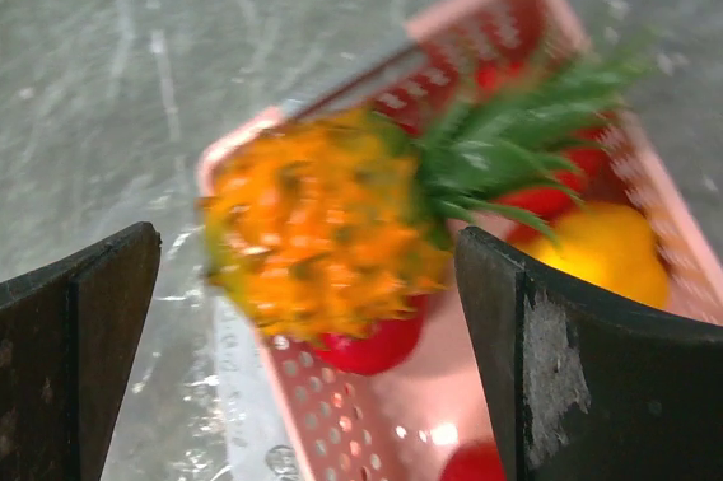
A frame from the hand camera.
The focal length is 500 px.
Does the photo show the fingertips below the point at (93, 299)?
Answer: No.
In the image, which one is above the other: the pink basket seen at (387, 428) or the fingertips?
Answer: The fingertips appear above the pink basket seen at (387, 428) in the image.
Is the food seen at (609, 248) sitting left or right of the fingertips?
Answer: Right, I think.
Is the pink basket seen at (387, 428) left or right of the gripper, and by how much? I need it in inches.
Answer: 1.7in right to line up with the pink basket seen at (387, 428).
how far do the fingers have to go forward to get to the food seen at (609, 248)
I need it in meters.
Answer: 0.027m or so.
